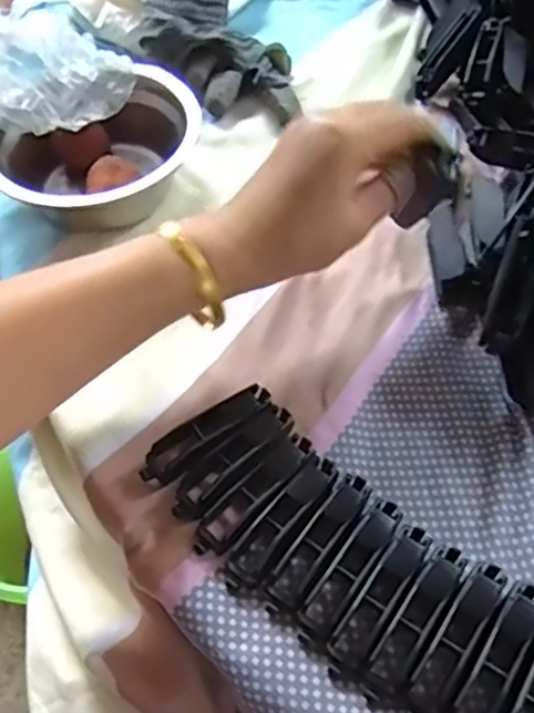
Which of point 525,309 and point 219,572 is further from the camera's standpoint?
point 525,309

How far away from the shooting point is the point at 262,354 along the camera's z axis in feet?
1.253

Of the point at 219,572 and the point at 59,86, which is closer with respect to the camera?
the point at 219,572

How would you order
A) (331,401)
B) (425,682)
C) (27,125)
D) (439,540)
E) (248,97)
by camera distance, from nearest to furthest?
(425,682) → (439,540) → (331,401) → (27,125) → (248,97)

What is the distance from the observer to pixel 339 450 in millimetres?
348

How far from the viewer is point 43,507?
0.438 m

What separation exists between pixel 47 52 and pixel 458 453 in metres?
0.362

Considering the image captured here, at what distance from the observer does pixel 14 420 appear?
0.315 metres

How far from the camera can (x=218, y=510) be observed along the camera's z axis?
1.059 ft

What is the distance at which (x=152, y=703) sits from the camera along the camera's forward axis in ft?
1.117

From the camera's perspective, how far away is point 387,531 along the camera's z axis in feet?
1.015

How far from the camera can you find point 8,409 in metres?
0.311

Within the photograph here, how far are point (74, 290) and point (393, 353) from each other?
0.591 feet

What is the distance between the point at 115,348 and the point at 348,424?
0.415ft

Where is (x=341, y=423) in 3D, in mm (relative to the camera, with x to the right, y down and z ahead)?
(40, 36, 357)

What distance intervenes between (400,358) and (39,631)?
0.279m

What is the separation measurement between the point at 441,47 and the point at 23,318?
0.390 m

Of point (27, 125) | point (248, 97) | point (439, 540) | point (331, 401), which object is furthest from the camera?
point (248, 97)

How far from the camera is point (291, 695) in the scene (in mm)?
279

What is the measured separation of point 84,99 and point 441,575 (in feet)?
1.214

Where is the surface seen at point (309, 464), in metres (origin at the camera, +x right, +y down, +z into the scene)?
(0.021, 0.054, 0.330)

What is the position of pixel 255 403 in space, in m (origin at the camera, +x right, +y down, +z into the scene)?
(-0.006, 0.025, 0.347)

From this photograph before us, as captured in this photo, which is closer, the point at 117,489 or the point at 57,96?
the point at 117,489
